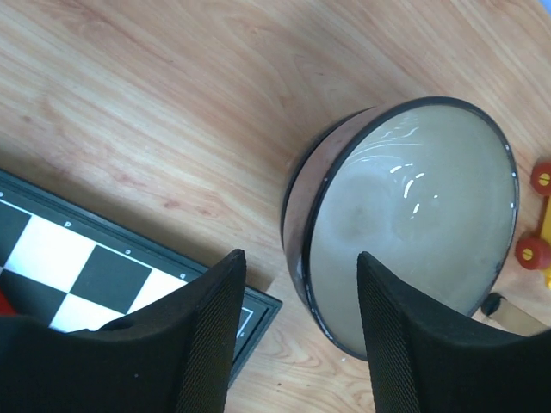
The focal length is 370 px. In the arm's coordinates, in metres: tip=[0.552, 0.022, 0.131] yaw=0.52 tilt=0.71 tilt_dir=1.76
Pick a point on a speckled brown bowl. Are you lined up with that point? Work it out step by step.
Speckled brown bowl: pixel (412, 224)
Spot straight below the gripper: (300, 256)
Offset right in the image ≈ 0.074 m
Offset up in the image ≈ 0.000 m
Image right, in the arm's axes = (cos(yaw), sin(yaw)) = (cos(0.52), sin(0.52)) = (0.868, 0.497)
Image up, in the arm's axes = (-sin(yaw), cos(yaw)) = (-0.497, 0.868)
Move = offset right × image right + offset up × image up = 0.074 × (0.868, 0.497) + 0.000 × (-0.497, 0.868) = (0.064, 0.037) m
New position = tip + move = (0.552, 0.022) + (0.064, 0.037) = (0.616, 0.059) m
Length of the move = √(0.064² + 0.037²) = 0.074 m
Lined up (within 0.02 m)? 0.074 ≥ 0.02, so no
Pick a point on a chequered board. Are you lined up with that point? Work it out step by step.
Chequered board: pixel (34, 249)
Spot straight below the gripper: (300, 256)
Offset right in the image ≈ -0.131 m
Offset up in the image ≈ -0.017 m
Image right, in the arm's axes = (cos(yaw), sin(yaw)) = (cos(0.52), sin(0.52)) = (0.868, 0.497)
Image up, in the arm's axes = (-sin(yaw), cos(yaw)) = (-0.497, 0.868)
Move = offset right × image right + offset up × image up = -0.131 × (0.868, 0.497) + (-0.017) × (-0.497, 0.868) = (-0.105, -0.080) m
New position = tip + move = (0.552, 0.022) + (-0.105, -0.080) = (0.447, -0.058) m
Length of the move = √((-0.105)² + (-0.080)²) = 0.132 m
Lined up (within 0.02 m)? 0.132 ≥ 0.02, so no
